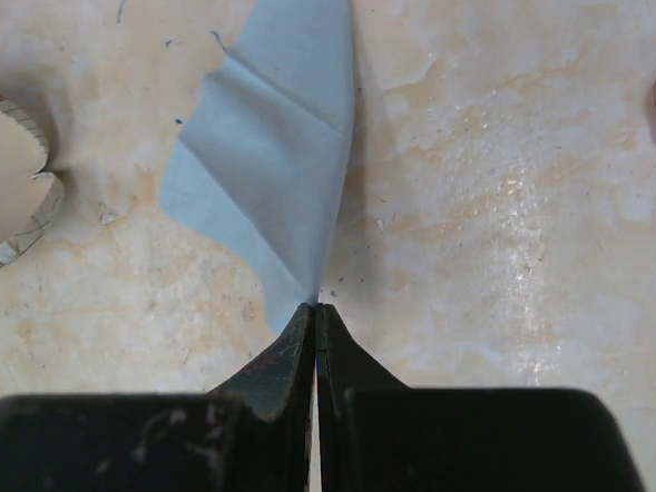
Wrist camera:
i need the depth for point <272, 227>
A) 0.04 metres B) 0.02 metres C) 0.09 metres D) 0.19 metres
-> D
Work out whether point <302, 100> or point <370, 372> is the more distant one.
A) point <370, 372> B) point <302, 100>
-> B
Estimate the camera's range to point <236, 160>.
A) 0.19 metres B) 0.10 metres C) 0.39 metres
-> A
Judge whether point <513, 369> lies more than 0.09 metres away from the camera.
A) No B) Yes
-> B
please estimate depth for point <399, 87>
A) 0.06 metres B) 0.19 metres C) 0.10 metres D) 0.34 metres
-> B
